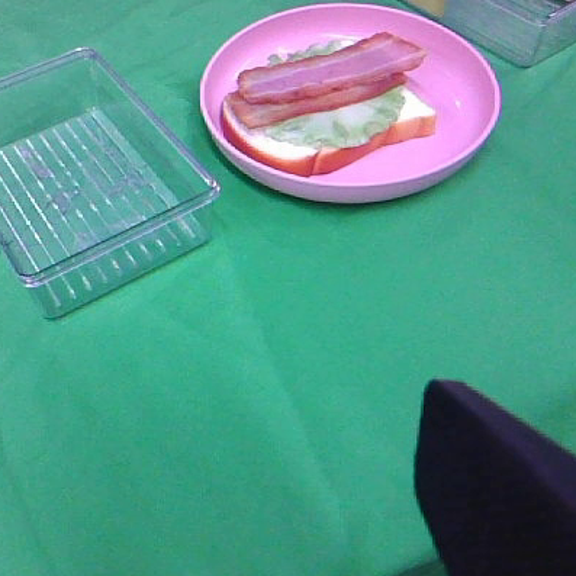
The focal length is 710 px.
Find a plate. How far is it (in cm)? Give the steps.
Pixel: (454, 79)
Endpoints: (200, 103), (499, 103)
Size in pixels = 499 - 200 = 299 px
Real size ≈ 20.7 cm
Distance = focal length × real size / size in pixels = 710 × 20.7 / 299 = 49.2 cm
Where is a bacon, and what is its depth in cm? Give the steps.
Pixel: (383, 54)
Endpoints: (241, 94), (416, 45)
Size in pixels = √((416 - 241)² + (94 - 45)²) = 182 px
Real size ≈ 13.5 cm
Distance = focal length × real size / size in pixels = 710 × 13.5 / 182 = 52.7 cm
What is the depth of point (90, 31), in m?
0.645
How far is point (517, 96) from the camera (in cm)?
54.2
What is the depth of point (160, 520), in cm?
35.4
